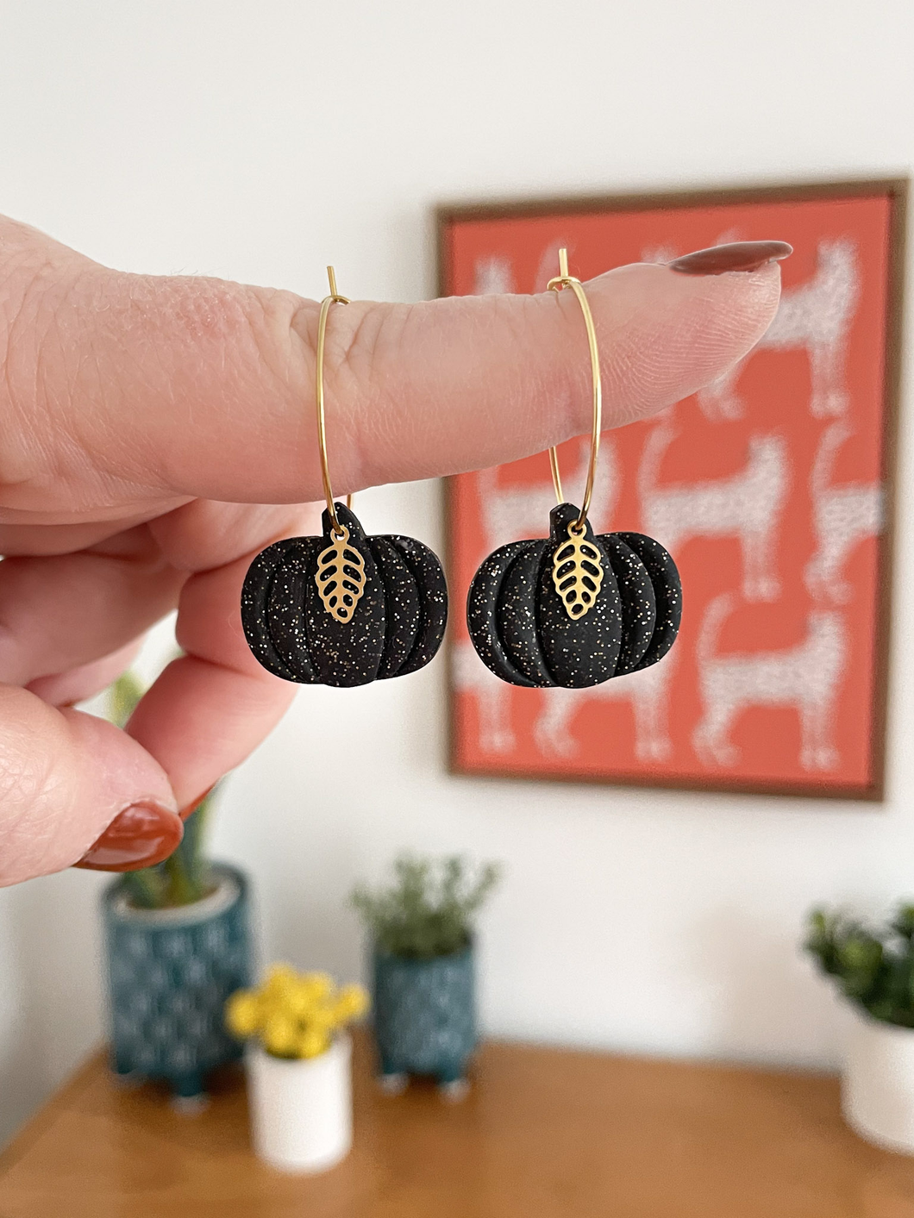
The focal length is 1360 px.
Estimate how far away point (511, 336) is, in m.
0.128
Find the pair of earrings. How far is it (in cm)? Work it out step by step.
Pixel: (509, 597)
Edge pixels: (241, 593), (677, 583)
Size in pixels = √((677 − 241)² + (593 − 583)²) = 436 px
True size ≈ 4.6 cm
Depth = focal length × true size ÷ size in pixels = 1360 × 4.6 ÷ 436 = 14.3 cm
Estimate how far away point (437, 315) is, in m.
0.130
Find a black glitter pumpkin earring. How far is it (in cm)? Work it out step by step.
Pixel: (572, 586)
Edge pixels: (566, 253), (566, 684)
Size in pixels = 684 − 253 = 431 px
True size ≈ 4.6 cm
Depth = focal length × true size ÷ size in pixels = 1360 × 4.6 ÷ 431 = 14.5 cm
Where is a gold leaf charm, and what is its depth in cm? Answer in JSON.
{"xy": [341, 577], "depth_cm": 14.2}
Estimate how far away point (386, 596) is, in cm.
14.3
